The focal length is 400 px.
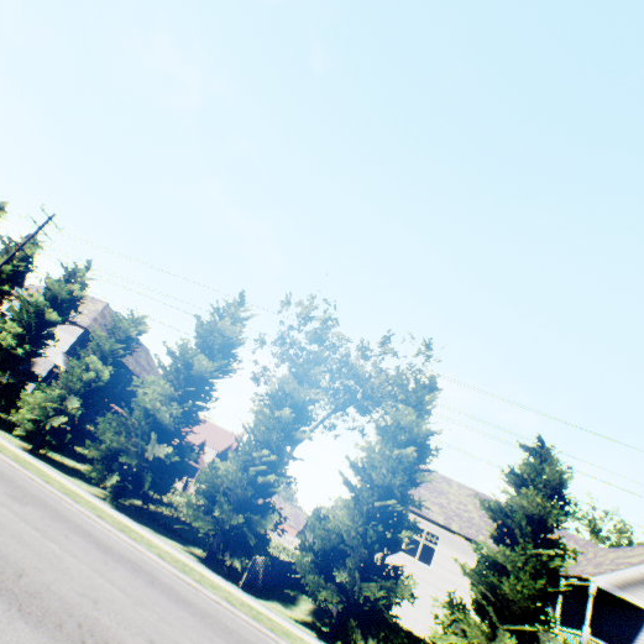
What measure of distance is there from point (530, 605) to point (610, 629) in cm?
1151

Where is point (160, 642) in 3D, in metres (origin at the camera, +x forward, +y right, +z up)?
(6.40, -2.82, -5.59)

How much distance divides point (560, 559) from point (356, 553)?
8.59 metres

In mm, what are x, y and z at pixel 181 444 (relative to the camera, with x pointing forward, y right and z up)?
(18889, -7006, -6151)

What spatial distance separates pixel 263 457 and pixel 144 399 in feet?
20.8

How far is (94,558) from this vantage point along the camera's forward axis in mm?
8722

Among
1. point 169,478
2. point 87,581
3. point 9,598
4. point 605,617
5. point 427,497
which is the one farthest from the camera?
point 427,497

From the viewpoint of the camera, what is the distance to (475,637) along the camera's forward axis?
13.1m

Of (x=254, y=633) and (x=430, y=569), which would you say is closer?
(x=254, y=633)

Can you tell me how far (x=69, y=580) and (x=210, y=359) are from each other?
45.8ft

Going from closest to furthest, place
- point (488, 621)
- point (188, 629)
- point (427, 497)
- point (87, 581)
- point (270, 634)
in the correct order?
point (87, 581)
point (188, 629)
point (270, 634)
point (488, 621)
point (427, 497)

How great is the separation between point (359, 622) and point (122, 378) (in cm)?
3390

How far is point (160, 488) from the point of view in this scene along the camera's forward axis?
17.1 meters

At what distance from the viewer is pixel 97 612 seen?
614cm

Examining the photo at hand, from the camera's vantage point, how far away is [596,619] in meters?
21.4

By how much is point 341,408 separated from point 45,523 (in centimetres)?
3193

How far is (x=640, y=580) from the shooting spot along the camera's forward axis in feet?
61.5

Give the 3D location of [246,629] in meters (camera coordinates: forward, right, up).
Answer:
(10.01, -2.03, -8.29)

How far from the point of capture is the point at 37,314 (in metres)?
22.5

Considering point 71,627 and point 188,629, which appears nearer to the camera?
point 71,627

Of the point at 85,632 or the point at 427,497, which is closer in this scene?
the point at 85,632

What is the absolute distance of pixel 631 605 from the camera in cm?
1875

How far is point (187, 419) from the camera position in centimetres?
1951
